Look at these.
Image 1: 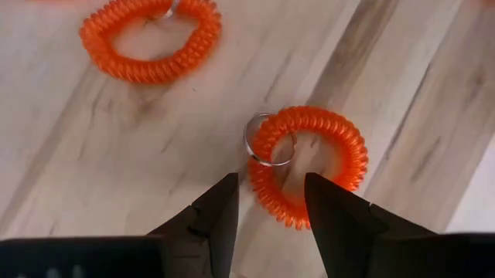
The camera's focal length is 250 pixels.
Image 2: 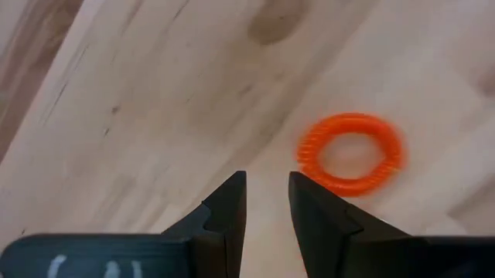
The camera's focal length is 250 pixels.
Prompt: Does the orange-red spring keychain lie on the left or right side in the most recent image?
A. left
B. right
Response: B

